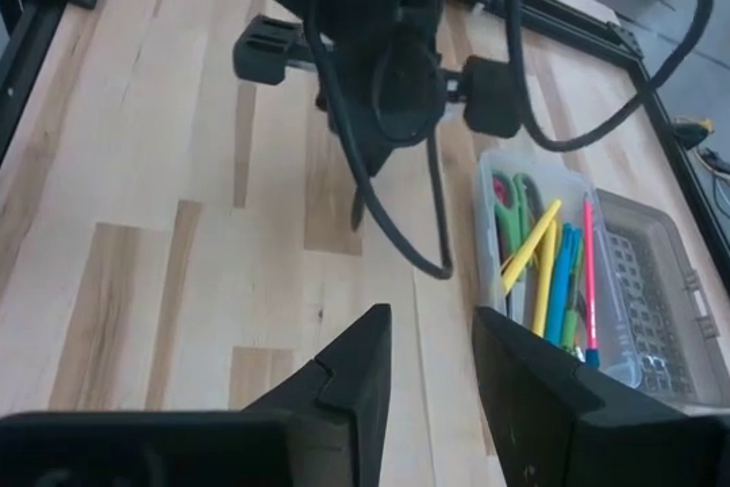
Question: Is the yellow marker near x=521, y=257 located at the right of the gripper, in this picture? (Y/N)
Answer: Y

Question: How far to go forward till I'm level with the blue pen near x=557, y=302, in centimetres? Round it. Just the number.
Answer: 24

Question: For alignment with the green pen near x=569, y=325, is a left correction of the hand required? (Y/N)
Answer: N

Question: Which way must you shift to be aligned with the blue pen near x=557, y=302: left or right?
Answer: right

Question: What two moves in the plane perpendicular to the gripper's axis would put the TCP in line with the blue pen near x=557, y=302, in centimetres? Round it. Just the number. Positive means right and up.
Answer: [13, -12]

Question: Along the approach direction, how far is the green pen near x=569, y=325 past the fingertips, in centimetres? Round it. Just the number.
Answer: 23

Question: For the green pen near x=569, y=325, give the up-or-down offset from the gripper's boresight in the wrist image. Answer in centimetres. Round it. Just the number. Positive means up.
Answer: -14

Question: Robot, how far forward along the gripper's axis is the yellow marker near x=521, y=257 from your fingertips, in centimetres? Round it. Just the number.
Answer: 25

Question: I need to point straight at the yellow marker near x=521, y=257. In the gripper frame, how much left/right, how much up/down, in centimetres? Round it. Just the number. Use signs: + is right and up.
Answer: [10, -8]

